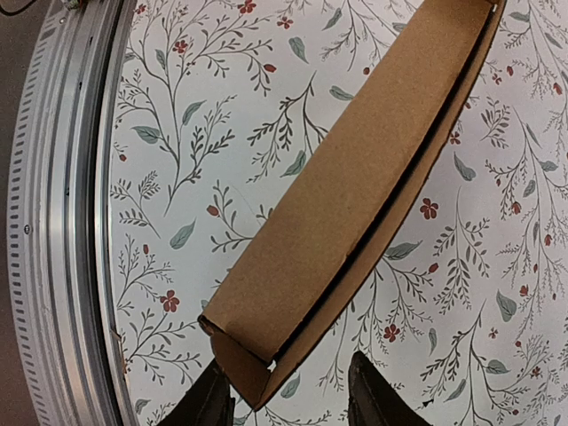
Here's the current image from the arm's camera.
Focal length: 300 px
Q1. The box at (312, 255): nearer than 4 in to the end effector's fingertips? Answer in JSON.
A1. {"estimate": true}

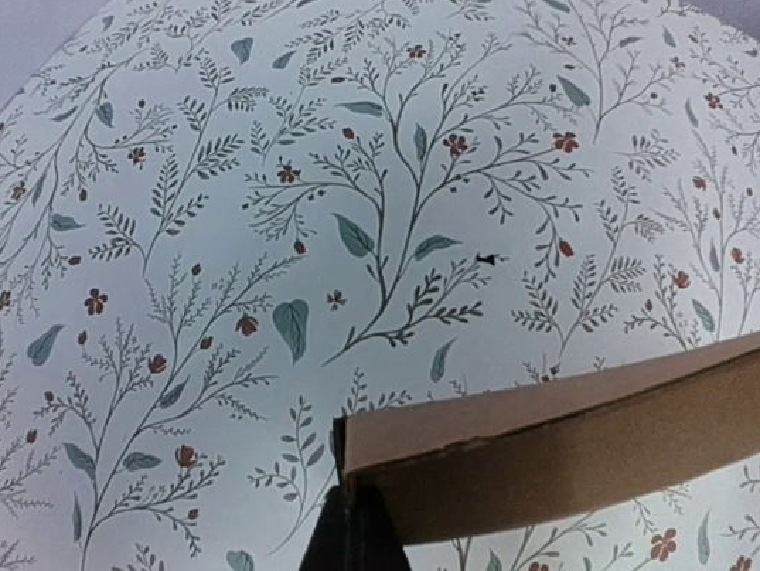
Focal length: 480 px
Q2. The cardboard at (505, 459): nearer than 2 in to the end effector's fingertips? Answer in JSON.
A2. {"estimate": true}

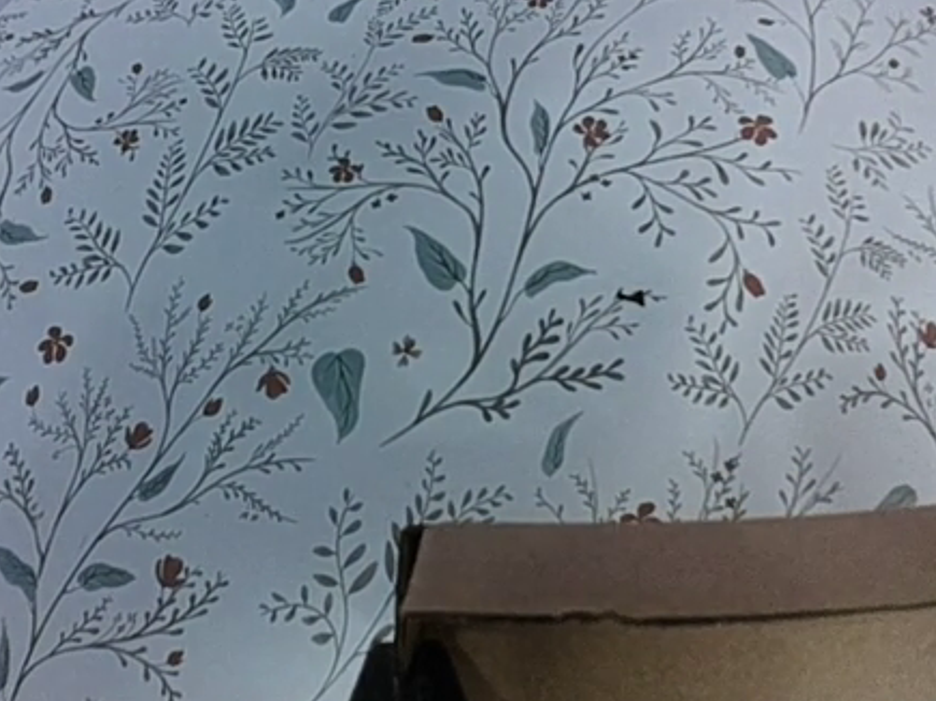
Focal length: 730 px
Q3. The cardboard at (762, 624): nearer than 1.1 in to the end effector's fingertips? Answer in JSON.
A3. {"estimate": false}

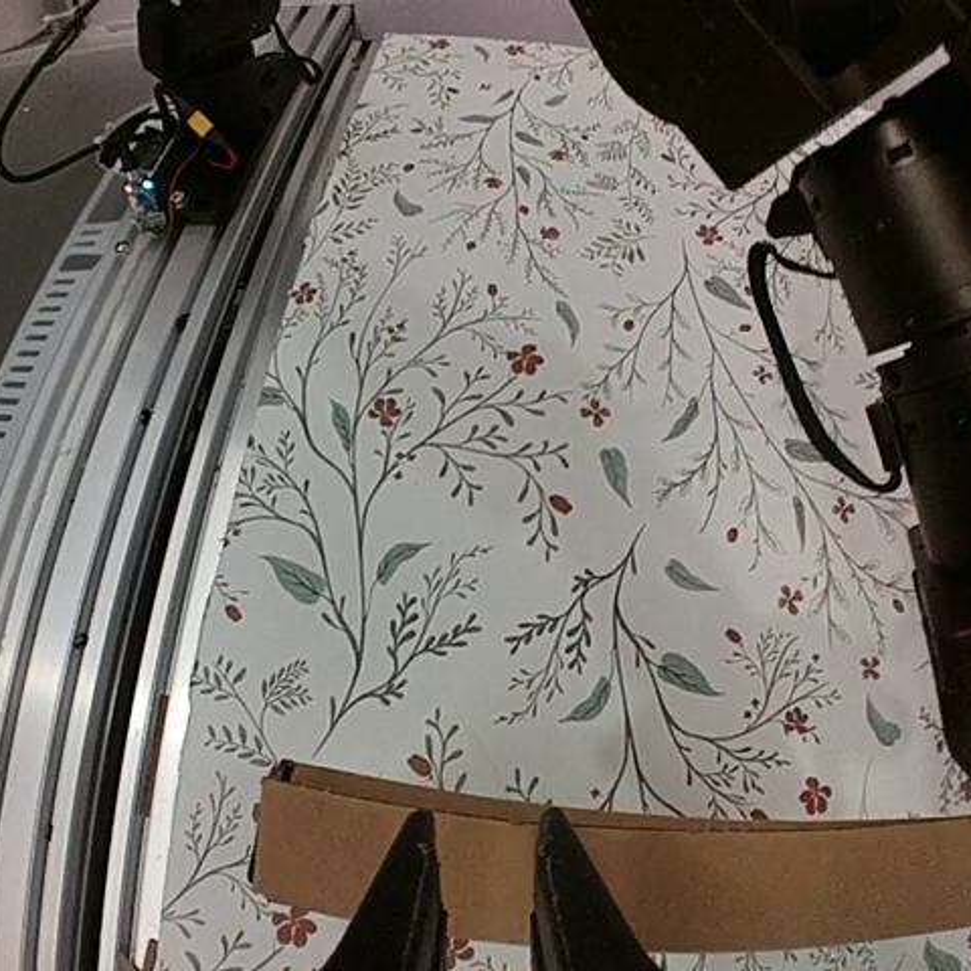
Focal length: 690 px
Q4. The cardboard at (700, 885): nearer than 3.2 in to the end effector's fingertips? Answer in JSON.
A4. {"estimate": true}

